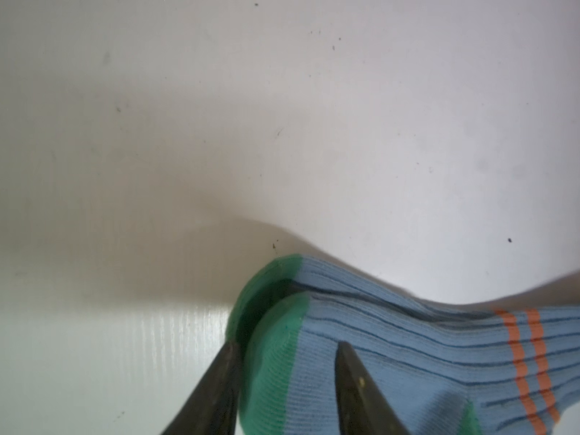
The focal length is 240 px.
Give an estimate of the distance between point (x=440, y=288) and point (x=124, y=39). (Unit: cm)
21.4 cm
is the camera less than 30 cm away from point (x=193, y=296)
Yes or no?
yes
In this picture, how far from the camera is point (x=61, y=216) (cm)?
10.9 cm
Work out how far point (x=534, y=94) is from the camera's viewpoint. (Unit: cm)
15.6 cm
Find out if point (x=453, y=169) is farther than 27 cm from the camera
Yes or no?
no
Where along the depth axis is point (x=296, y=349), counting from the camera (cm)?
12.2 cm
